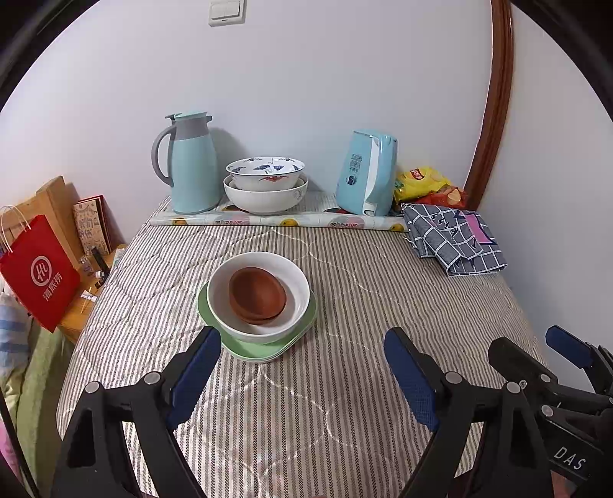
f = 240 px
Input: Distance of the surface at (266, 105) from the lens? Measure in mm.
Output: 486 millimetres
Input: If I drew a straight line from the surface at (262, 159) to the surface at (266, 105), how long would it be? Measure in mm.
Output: 148 millimetres
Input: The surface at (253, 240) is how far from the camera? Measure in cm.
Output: 45.8 centimetres
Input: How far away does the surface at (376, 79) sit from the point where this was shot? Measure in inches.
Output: 17.5 inches
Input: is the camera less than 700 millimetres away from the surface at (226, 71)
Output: yes
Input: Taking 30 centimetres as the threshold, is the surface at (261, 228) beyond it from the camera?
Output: yes
